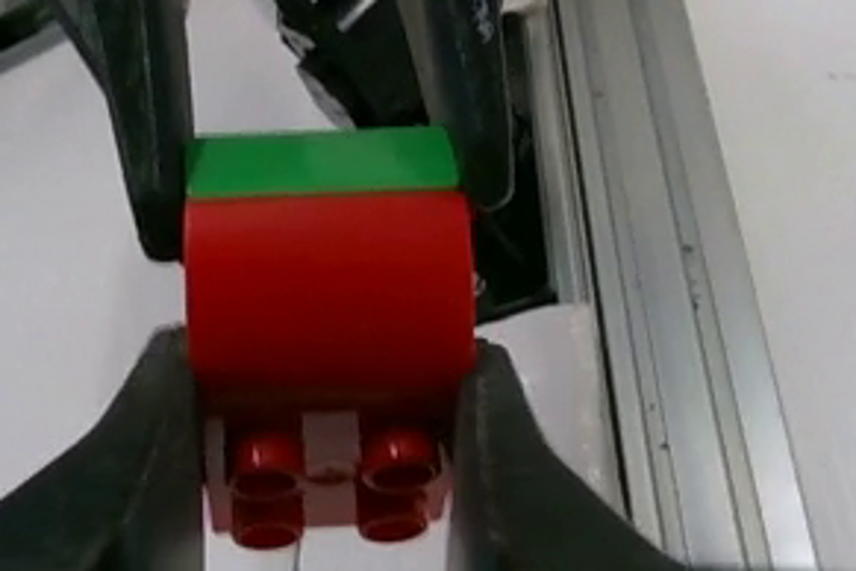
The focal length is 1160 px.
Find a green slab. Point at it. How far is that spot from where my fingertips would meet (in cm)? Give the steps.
Where the fingertips would meet: at (339, 361), depth ≈ 14.9 cm
Green slab: at (380, 160), depth ≈ 13.7 cm
Forward = object depth - fingertip depth = 13.7 - 14.9 = -1.2 cm
Right of the fingertips ≈ 0.5 cm
Down from the fingertips ≈ -2.5 cm
Total distance = √(forward² + right² + down²) = √((-1.2)² + 0.5² + (-2.5)²) = 2.8 cm
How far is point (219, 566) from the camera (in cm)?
52.8
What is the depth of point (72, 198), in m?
0.780
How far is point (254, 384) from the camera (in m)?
0.133
